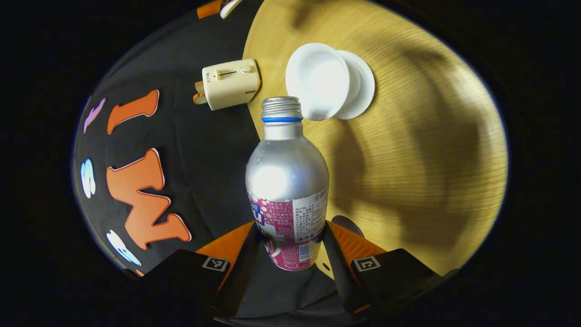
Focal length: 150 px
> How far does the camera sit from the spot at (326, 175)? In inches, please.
It's roughly 3.8 inches from the lens.
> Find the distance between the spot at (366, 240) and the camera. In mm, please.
90 millimetres, roughly.
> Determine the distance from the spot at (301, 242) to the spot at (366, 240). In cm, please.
That's roughly 5.2 centimetres.
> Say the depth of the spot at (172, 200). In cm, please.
Maybe 35.2 centimetres.
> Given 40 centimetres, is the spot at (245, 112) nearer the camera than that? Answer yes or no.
no
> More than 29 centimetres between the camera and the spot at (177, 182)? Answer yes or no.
yes
